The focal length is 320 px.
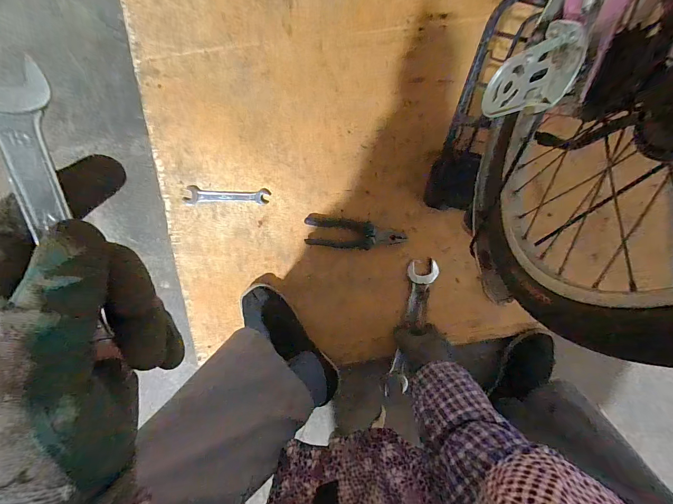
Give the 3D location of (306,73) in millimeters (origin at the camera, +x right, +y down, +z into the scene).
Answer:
(-55, -335, 593)

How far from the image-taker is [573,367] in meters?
0.75

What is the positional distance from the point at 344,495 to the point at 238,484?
0.665 feet

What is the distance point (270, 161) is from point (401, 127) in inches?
10.16

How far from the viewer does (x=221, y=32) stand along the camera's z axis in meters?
0.58

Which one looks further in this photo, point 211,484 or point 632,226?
point 211,484

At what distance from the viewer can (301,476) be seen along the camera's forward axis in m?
0.48

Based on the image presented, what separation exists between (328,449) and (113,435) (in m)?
0.47

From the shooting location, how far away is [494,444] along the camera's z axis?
36.3cm

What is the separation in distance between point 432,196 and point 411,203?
4.1 centimetres

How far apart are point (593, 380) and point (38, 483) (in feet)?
3.15

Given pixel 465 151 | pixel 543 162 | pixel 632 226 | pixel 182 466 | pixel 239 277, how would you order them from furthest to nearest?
1. pixel 239 277
2. pixel 465 151
3. pixel 543 162
4. pixel 182 466
5. pixel 632 226

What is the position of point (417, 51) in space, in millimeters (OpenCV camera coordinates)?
(153, -377, 599)

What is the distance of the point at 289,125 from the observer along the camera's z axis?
600 millimetres

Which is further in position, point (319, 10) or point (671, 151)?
point (319, 10)

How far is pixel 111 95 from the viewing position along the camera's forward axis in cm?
60.6

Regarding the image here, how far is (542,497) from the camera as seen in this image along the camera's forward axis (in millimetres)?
207

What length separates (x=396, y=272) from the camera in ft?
2.10

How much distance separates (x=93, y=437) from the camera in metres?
0.13

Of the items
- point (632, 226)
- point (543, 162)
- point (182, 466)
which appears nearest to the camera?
point (632, 226)

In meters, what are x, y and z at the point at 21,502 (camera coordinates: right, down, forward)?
(-0.109, 0.087, 0.110)

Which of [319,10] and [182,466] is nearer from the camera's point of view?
[182,466]

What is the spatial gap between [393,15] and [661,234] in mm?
573
